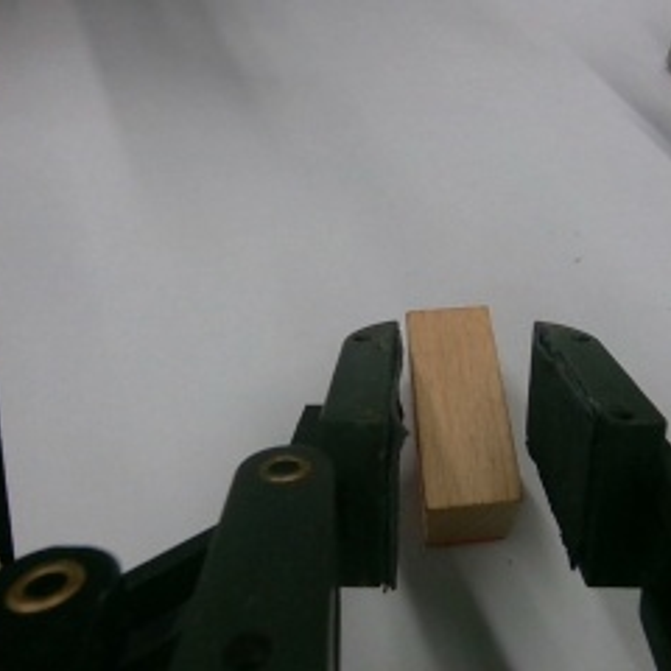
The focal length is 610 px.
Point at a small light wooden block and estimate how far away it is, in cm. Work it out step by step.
Position in the image: (471, 496)
Edge pixels: (418, 429), (507, 420)
Size in the image = sqrt((507 - 418)^2 + (429 - 420)^2) = 89 px
True size ≈ 1.3 cm
Distance from the camera = focal length * true size / size in the image = 610 * 1.3 / 89 = 8.9 cm
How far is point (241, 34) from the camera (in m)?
0.196
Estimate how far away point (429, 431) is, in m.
0.087
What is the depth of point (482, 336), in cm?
9.5
